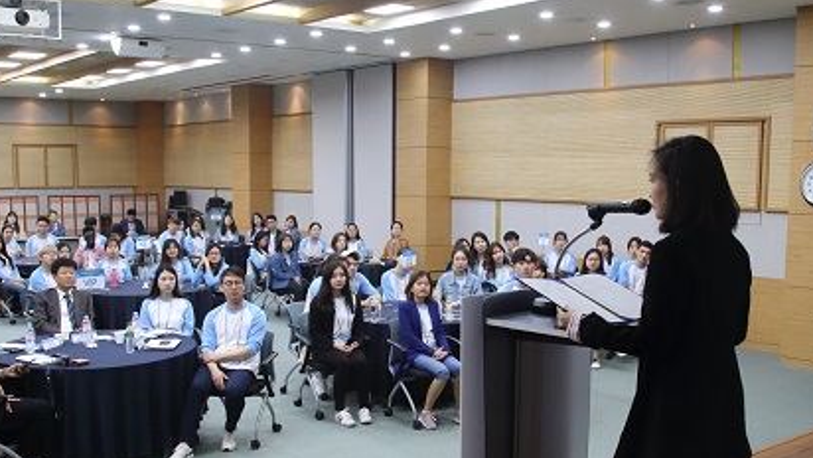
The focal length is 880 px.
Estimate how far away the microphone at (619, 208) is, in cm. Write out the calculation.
Opposite edges: (586, 213), (651, 204)
Actual span across the line of sight ≈ 21.3 cm
Span in the image = √((651 - 586)² + (213 - 204)²) = 66 px
Depth = focal length × actual span / span in the image = 880 × 21.3 / 66 = 284.0 cm
